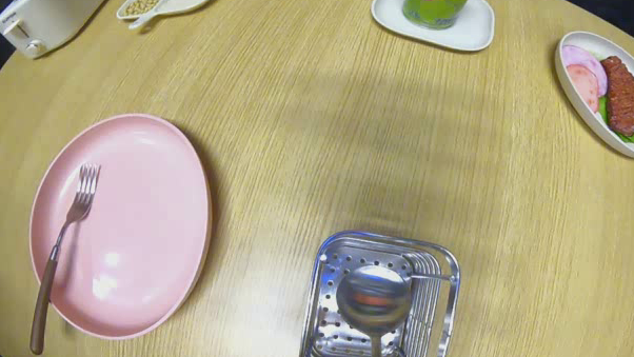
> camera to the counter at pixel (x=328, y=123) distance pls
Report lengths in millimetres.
298 millimetres.
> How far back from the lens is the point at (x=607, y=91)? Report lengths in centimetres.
Its depth is about 28.8 centimetres.
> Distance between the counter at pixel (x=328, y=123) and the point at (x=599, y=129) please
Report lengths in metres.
Somewhere around 0.271 metres.
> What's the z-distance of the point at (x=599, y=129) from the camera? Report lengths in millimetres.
The camera is 261 millimetres from the point at (x=599, y=129).
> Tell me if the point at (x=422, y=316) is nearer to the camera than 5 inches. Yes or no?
no
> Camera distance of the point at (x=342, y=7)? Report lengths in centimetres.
About 34.6 centimetres from the camera.
